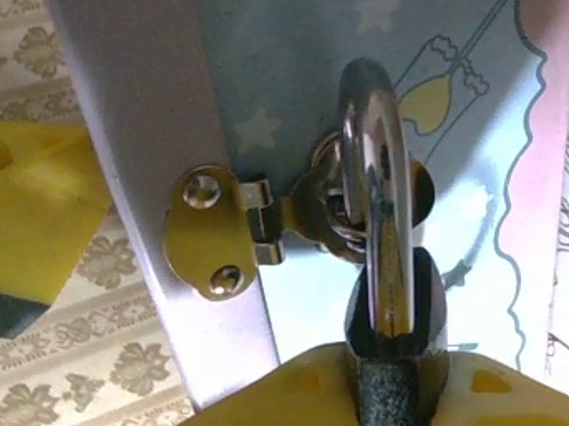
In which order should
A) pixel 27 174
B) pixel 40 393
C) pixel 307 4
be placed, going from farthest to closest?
pixel 40 393 → pixel 27 174 → pixel 307 4

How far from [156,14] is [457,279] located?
0.08m

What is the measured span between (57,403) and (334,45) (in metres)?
0.85

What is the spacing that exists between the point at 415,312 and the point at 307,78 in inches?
1.53

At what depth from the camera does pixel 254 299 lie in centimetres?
11.7

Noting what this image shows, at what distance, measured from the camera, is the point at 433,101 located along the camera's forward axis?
0.11m

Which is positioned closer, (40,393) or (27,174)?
(27,174)

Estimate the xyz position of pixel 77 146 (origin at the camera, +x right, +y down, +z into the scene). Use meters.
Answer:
(-0.052, -0.017, 0.173)

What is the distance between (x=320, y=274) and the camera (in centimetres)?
11.7

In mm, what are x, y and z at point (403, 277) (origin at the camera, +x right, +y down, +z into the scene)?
(16, 9, 88)

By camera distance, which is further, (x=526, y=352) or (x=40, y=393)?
(x=40, y=393)

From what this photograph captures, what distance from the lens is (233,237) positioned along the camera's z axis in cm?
10.9

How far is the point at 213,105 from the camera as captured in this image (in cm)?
9.9

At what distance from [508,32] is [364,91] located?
3.3 cm

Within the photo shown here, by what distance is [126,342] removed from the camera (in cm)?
88.0

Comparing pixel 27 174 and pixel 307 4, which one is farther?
pixel 27 174

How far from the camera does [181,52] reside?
0.306ft

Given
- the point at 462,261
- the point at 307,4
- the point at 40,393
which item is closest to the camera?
the point at 307,4

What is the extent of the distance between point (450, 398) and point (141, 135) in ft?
0.19

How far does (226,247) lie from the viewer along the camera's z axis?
109mm

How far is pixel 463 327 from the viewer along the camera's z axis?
0.14 meters

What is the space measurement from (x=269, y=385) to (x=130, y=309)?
0.83 m

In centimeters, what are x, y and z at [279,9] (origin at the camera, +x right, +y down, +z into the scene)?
(-0.1, -3.0, 9.3)
